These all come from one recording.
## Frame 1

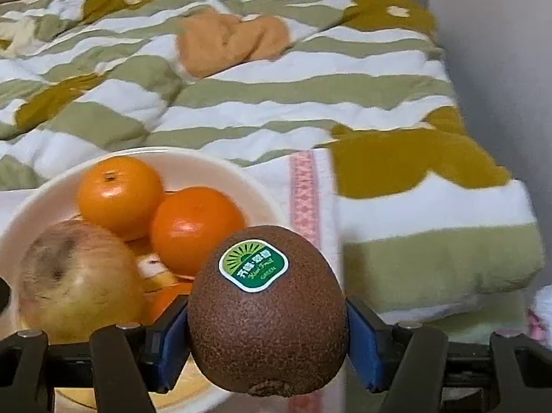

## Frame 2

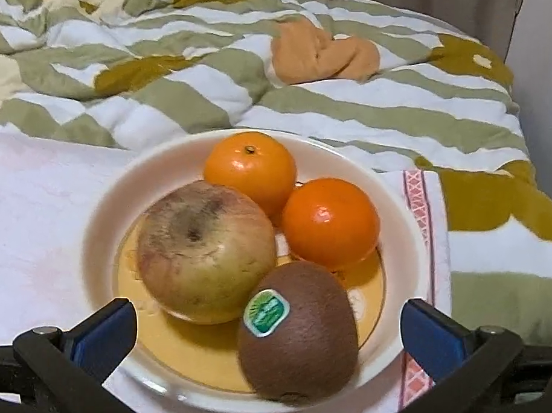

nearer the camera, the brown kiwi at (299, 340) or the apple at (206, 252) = brown kiwi
